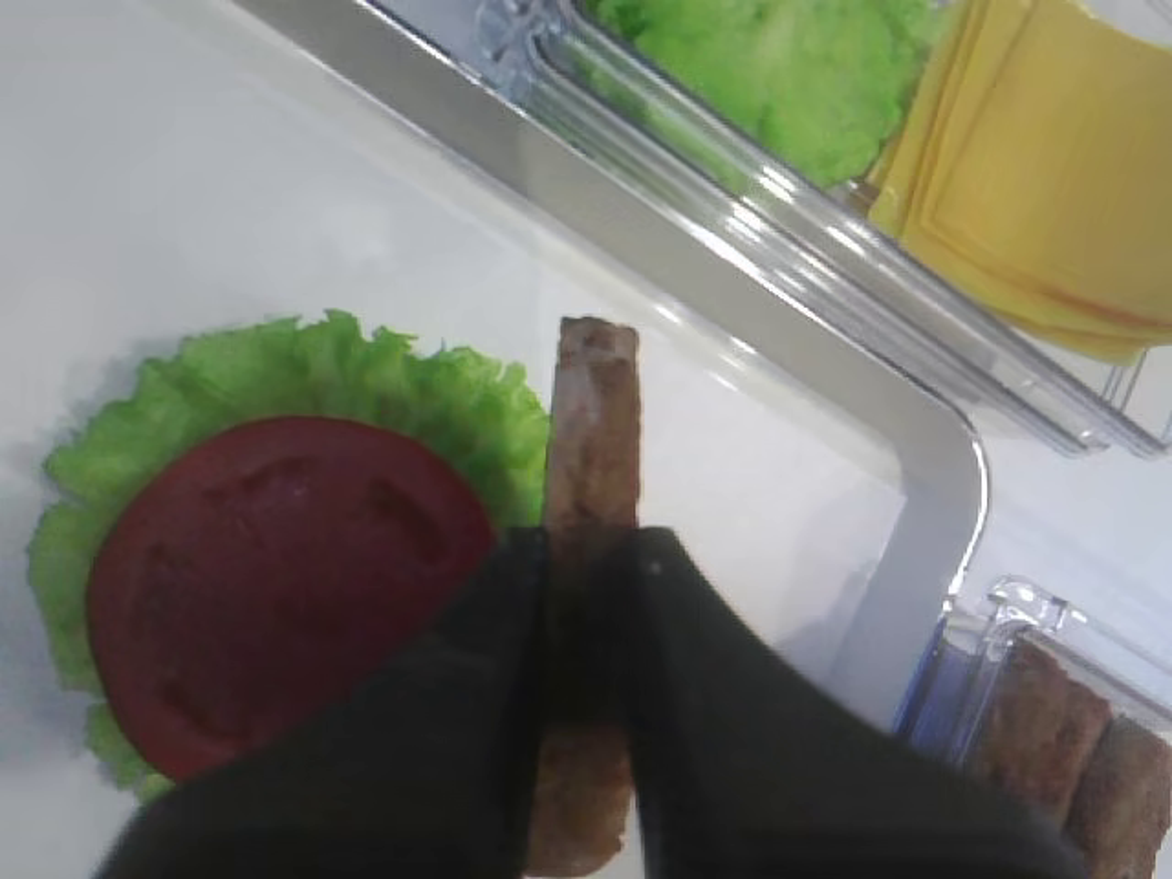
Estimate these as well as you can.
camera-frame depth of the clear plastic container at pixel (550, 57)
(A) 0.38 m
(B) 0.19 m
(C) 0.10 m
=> (B) 0.19 m
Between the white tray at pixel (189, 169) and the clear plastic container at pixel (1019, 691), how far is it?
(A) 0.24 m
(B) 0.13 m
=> (A) 0.24 m
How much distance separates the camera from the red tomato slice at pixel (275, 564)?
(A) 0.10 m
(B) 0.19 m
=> (B) 0.19 m
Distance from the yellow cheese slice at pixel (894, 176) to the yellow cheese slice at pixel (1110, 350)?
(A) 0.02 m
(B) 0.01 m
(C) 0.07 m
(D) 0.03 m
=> (C) 0.07 m
